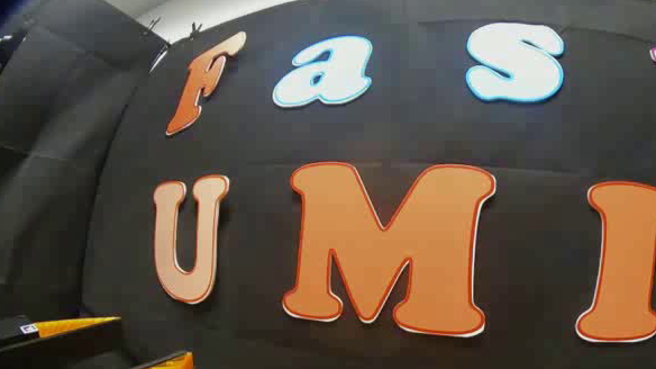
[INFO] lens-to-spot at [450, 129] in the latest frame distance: 60.6 centimeters
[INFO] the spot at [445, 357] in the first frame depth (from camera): 48.8 centimeters
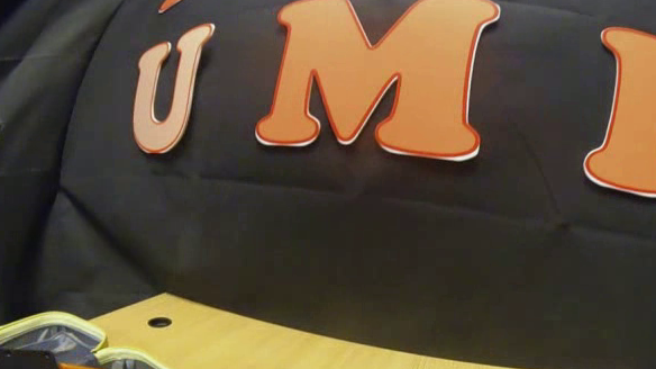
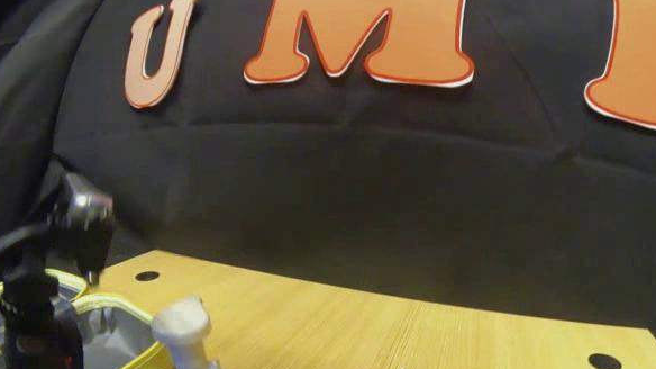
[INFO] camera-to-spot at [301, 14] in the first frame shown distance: 90.5 centimeters
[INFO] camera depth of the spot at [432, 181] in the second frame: 50.0 centimeters
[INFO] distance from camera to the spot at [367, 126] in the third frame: 52.0 centimeters
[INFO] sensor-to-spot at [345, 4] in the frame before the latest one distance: 55.3 centimeters
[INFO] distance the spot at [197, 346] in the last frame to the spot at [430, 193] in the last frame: 40.7 centimeters
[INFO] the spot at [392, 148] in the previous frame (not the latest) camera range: 51.5 centimeters
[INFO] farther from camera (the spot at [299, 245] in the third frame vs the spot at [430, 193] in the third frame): the spot at [299, 245] in the third frame
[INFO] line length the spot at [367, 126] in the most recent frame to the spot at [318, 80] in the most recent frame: 11.5 centimeters
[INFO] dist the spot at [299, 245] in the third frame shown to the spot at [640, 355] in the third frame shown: 60.7 centimeters
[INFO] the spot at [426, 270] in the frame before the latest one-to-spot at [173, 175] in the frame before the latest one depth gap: 18.9 centimeters
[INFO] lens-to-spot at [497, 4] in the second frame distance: 45.5 centimeters
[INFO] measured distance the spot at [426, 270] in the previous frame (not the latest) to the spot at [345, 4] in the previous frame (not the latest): 52.6 centimeters
